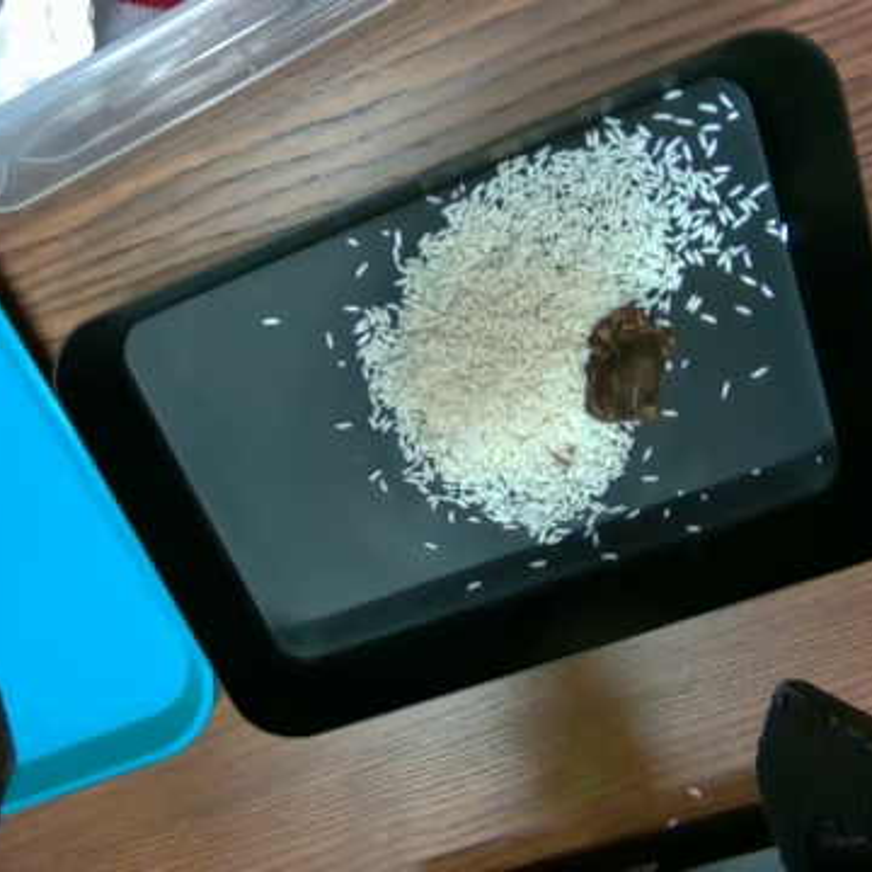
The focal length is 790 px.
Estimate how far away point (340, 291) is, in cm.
29.8
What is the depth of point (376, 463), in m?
0.321
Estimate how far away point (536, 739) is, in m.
0.367
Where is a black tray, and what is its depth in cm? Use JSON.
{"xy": [347, 621], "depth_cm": 34.9}
